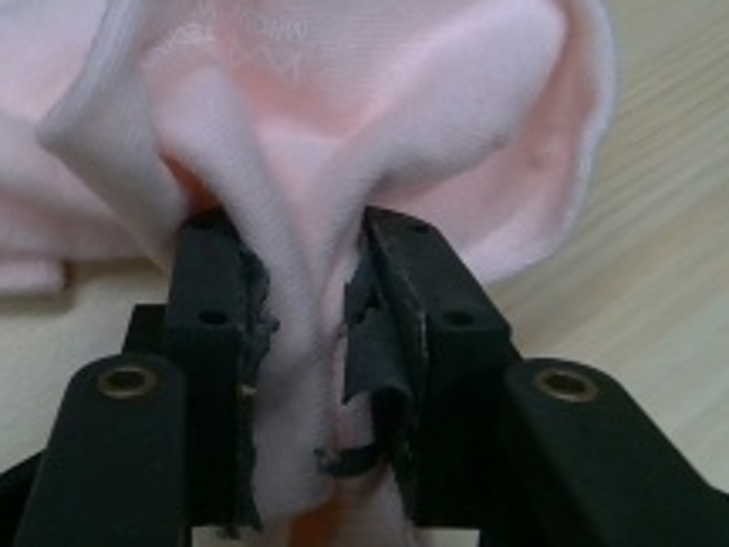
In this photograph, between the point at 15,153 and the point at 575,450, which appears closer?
the point at 575,450

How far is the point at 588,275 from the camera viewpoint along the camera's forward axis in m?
0.140

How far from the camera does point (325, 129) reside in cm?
10.6

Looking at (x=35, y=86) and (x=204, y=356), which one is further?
(x=35, y=86)

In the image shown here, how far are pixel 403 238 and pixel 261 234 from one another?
0.060 ft

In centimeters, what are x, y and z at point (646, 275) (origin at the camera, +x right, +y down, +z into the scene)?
(5.0, 0.0, 14.2)

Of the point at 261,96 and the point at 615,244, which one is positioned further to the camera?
the point at 615,244

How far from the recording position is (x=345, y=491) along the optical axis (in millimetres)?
93

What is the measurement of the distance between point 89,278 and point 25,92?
3.2 centimetres

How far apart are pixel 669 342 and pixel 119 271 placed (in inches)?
3.75

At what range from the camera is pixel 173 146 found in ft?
0.307

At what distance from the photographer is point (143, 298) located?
0.374ft

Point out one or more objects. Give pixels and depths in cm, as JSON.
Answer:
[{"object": "pink sock", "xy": [322, 116], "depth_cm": 10.6}]

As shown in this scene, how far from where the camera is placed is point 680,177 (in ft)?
0.494

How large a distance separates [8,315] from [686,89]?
0.458ft

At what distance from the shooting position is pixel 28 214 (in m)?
0.096

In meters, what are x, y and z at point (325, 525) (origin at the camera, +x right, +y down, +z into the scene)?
(-0.005, 0.032, 0.095)

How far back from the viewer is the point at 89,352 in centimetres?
11.7
